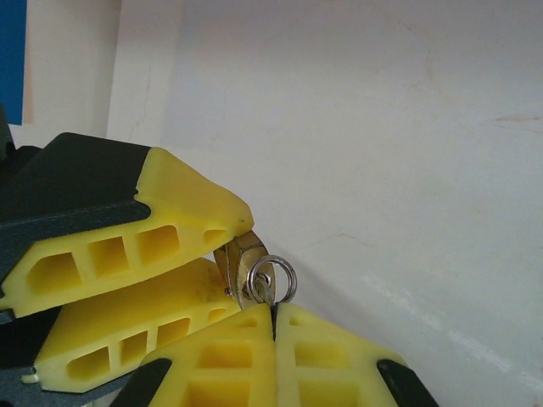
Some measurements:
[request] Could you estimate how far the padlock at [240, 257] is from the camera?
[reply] About 9.5 centimetres.
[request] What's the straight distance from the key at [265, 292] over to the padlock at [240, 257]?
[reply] Around 1.4 centimetres.
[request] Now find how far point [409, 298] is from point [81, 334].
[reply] Somewhere around 13.3 centimetres.
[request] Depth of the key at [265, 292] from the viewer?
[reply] Depth: 9.9 centimetres.
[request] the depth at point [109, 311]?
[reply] Close to 9.9 centimetres.
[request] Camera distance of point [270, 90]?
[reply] Maybe 23.9 centimetres.
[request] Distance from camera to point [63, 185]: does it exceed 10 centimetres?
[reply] no
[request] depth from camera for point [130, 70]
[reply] Roughly 50.9 centimetres from the viewpoint.
